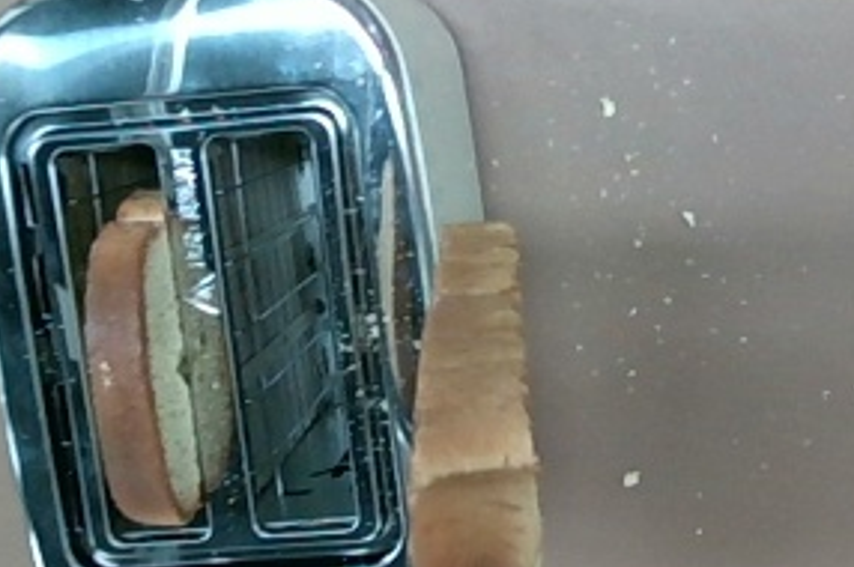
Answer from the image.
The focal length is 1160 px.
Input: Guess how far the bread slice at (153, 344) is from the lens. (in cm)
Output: 35.7 cm
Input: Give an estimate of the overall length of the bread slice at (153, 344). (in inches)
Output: 4.2 in
